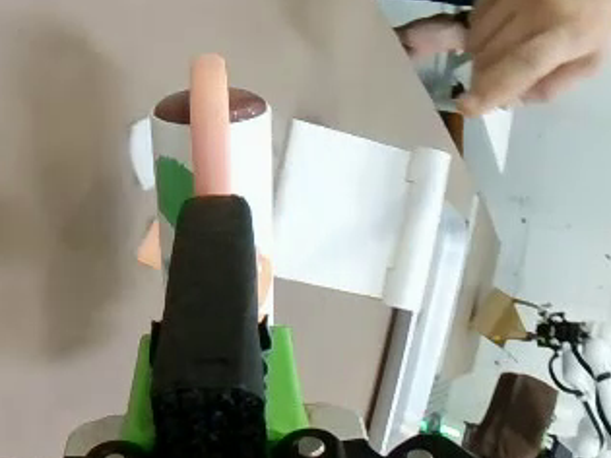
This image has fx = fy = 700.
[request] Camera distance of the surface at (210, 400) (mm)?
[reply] That's 108 mm.
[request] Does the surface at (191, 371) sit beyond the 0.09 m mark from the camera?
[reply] Yes
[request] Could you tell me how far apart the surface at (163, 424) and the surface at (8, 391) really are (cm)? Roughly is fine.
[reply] It comes to 17 cm.
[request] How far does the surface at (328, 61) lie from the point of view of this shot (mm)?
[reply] That's 500 mm.
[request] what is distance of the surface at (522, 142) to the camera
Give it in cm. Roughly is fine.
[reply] Maybe 438 cm.
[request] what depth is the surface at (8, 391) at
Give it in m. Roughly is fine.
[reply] Approximately 0.25 m.
